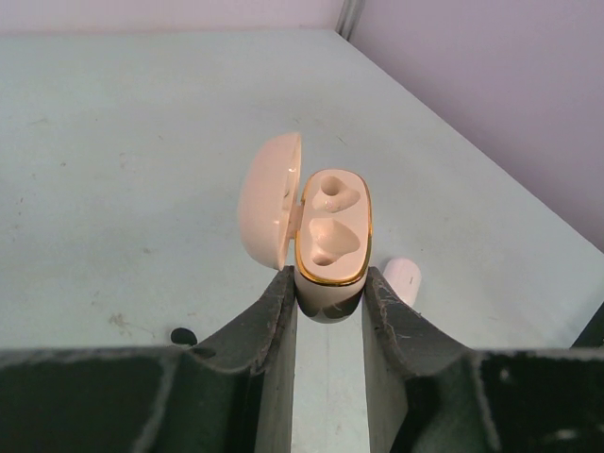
From the camera's viewpoint, the closer of point [264, 281] and point [528, 246] is point [264, 281].
From point [439, 159] to point [282, 260] it is fifty-six centimetres.
The camera is separated from point [282, 260] by eleven centimetres.
The camera is separated from point [498, 65] by sixty-four centimetres.
The distance of point [498, 65] from point [261, 217] is about sixty-nine centimetres.
From the lens, point [439, 159] is about sixty-two centimetres away.
Point [261, 217] has a depth from the camera of eleven centimetres.
The camera sees point [158, 73] at a depth of fifty-seven centimetres.
